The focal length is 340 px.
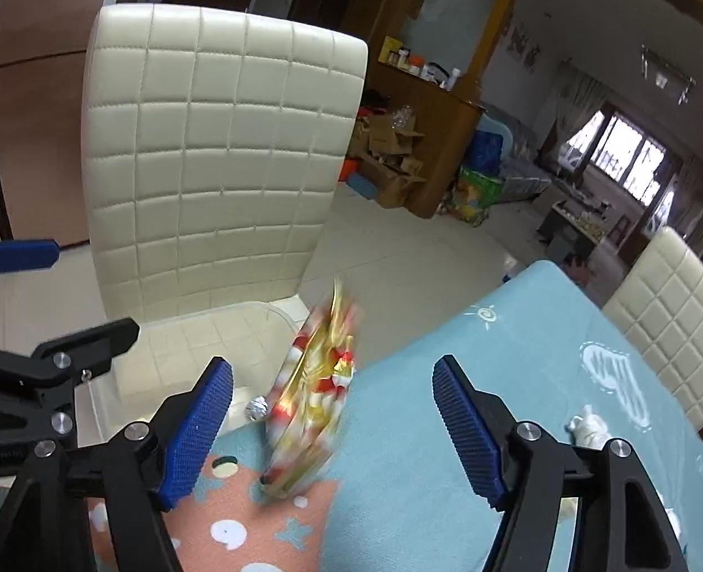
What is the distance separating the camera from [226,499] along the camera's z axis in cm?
14.2

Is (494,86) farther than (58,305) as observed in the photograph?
Yes

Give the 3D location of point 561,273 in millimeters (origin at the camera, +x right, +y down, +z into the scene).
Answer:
(368, -21, 523)

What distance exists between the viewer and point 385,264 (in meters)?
1.745

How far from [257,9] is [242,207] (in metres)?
3.866

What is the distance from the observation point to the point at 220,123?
0.380 meters

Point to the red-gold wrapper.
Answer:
[314,412]

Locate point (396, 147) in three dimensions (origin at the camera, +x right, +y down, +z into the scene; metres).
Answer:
(0.296, -0.880, 2.063)

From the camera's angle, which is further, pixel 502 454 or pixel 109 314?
pixel 109 314

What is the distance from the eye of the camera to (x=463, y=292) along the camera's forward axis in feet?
5.949

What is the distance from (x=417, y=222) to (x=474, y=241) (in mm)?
471

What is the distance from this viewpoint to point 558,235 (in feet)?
8.856

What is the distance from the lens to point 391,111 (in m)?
2.151

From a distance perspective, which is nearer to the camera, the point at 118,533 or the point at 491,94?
the point at 118,533

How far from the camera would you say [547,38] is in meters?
3.229

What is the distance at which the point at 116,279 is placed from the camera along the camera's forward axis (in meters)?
0.412

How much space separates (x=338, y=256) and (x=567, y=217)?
91.98 inches

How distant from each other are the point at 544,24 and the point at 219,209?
194.40 inches
